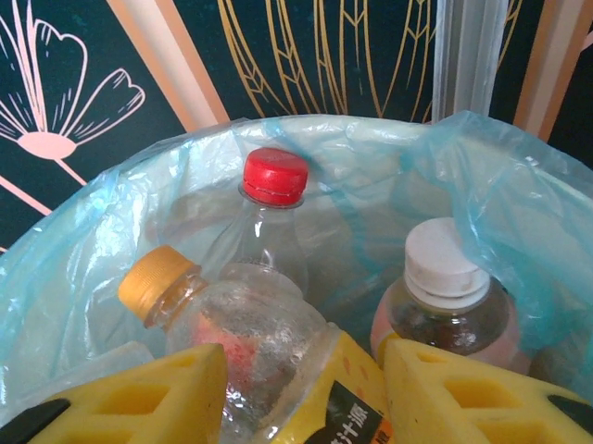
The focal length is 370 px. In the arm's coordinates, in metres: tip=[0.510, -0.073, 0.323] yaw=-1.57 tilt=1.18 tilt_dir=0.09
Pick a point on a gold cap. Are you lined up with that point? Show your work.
Gold cap: pixel (163, 265)
Going straight down, the gripper lands at: (322, 388)
Error right in the image ≈ -0.059 m
Error up in the image ≈ 0.047 m
Image right, in the arm's axes = (cos(yaw), sin(yaw)) = (cos(-1.57), sin(-1.57)) = (0.001, -1.000)
Image up, in the arm's axes = (-sin(yaw), cos(yaw)) = (1.000, 0.001)
Move = error right × image right + error up × image up = -0.059 × (0.001, -1.000) + 0.047 × (1.000, 0.001) = (0.047, 0.059) m
New position = tip + move = (0.510, -0.073) + (0.047, 0.059) = (0.557, -0.014) m
Distance to move = √(0.047² + 0.059²) = 0.075 m
Lined up (within 0.02 m)? 0.075 ≥ 0.02, so no
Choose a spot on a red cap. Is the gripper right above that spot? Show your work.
Red cap: pixel (274, 175)
Going straight down, the gripper lands at: (322, 388)
Error right in the image ≈ -0.014 m
Error up in the image ≈ 0.086 m
Image right, in the arm's axes = (cos(yaw), sin(yaw)) = (cos(-1.57), sin(-1.57)) = (0.001, -1.000)
Image up, in the arm's axes = (-sin(yaw), cos(yaw)) = (1.000, 0.001)
Move = error right × image right + error up × image up = -0.014 × (0.001, -1.000) + 0.086 × (1.000, 0.001) = (0.086, 0.014) m
New position = tip + move = (0.510, -0.073) + (0.086, 0.014) = (0.596, -0.059) m
Distance to move = √(0.086² + 0.014²) = 0.087 m
Lined up (within 0.02 m)? 0.087 ≥ 0.02, so no
